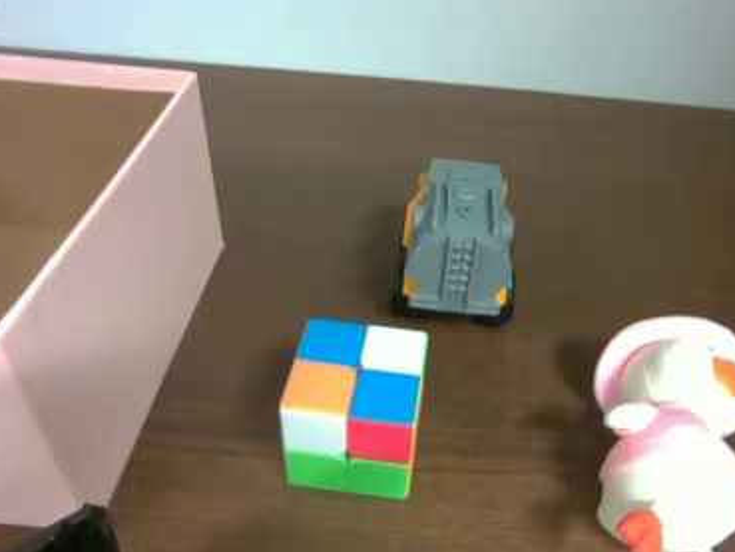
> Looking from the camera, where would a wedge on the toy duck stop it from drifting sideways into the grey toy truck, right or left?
Left.
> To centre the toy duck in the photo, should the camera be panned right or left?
Right.
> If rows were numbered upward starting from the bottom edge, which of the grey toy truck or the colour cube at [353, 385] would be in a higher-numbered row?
The grey toy truck.
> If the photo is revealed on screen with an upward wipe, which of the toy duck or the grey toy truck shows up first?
The toy duck.
